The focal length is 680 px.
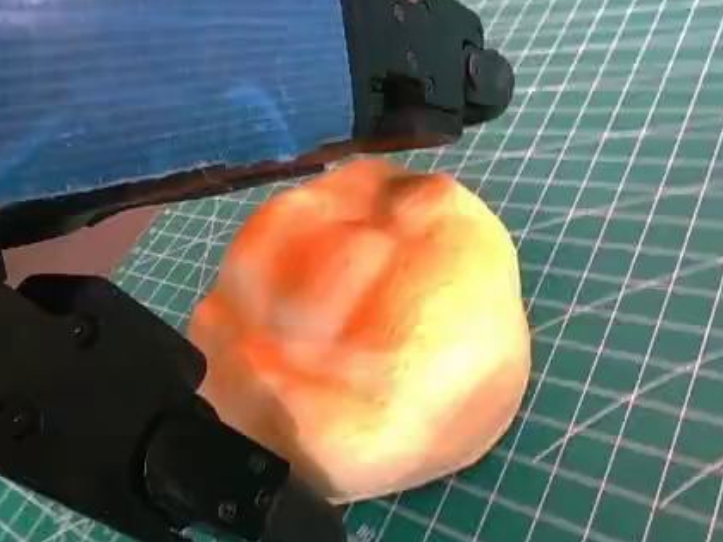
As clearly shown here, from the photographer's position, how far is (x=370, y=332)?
0.413 ft

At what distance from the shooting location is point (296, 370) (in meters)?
0.129

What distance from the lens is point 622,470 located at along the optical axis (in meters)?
0.133

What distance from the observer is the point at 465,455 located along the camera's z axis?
0.444 feet

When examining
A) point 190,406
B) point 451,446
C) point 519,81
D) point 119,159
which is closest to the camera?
point 119,159

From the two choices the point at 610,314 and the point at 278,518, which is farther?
the point at 610,314

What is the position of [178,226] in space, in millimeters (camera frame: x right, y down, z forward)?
(-69, -17, 252)

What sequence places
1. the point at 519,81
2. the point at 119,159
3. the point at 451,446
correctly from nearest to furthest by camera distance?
the point at 119,159 → the point at 451,446 → the point at 519,81

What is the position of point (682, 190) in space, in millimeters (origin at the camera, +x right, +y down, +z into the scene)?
(81, -20, 171)

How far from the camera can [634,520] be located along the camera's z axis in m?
0.127

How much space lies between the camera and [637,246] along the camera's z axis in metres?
0.166

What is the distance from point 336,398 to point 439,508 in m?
0.038

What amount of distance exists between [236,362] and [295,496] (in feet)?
0.127

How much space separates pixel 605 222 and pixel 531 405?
5.4cm

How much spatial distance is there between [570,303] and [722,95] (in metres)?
0.077

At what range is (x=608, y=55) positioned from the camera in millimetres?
216

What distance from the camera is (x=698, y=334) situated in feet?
0.477

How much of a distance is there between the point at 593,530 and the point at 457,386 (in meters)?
0.038

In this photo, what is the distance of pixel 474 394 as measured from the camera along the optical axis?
12.9cm

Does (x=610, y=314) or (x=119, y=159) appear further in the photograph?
(x=610, y=314)

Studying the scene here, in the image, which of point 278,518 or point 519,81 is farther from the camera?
point 519,81

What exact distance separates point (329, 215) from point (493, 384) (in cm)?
4.8

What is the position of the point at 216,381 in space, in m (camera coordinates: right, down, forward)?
(-0.030, 0.023, 0.137)
